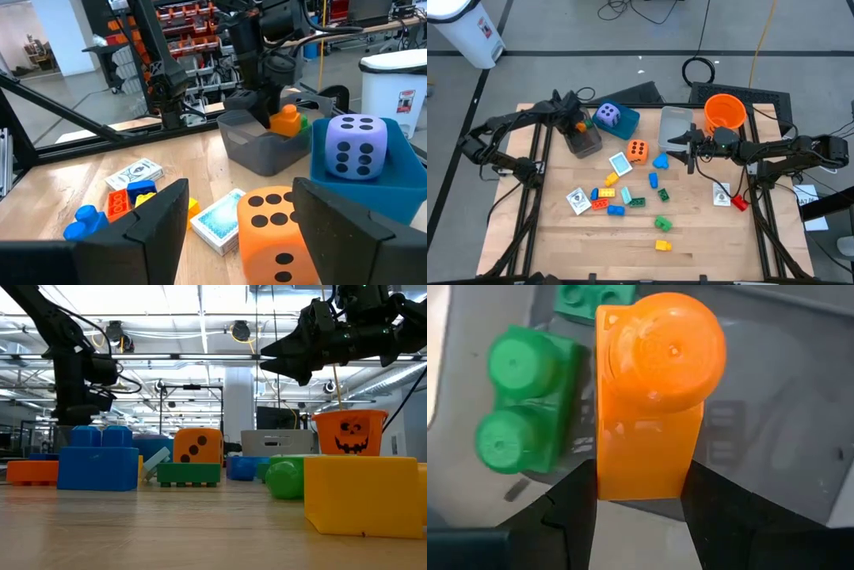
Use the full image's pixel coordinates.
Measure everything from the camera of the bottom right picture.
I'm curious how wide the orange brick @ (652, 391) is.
2.8 centimetres.

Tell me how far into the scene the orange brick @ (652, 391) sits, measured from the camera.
6.3 centimetres.

